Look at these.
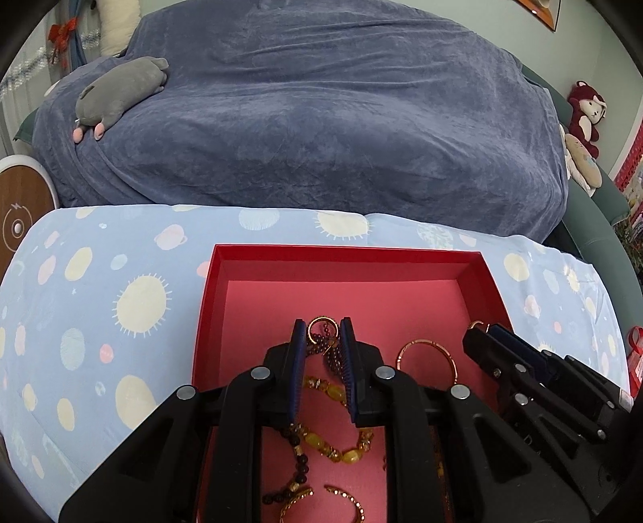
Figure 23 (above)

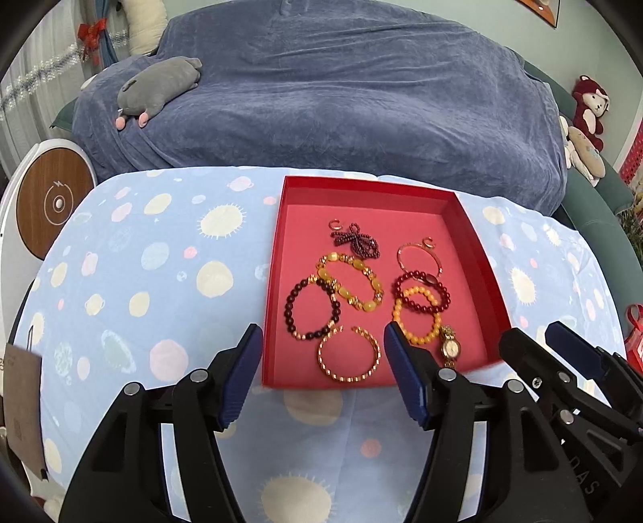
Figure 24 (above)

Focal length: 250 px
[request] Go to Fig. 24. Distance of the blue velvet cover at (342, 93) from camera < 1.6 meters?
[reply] yes
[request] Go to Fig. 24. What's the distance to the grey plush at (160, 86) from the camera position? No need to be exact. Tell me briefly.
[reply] Depth: 0.63 meters.
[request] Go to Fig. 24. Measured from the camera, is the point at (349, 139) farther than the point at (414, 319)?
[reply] yes
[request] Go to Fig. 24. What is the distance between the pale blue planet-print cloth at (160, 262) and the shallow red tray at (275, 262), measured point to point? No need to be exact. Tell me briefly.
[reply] approx 0.17 meters
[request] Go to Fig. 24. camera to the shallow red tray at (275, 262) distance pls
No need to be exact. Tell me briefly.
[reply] About 0.24 meters from the camera.
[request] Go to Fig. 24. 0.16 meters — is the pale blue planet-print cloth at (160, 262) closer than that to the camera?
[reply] no
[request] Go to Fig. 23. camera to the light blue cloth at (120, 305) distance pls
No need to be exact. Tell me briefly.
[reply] I'd say 0.18 meters.
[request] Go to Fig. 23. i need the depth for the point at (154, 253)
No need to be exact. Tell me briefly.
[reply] Roughly 0.22 meters.
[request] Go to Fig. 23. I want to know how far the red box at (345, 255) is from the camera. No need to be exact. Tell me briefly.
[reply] 0.20 meters.
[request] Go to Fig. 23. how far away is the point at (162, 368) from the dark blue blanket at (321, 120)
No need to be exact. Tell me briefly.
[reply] I'd say 0.63 meters.
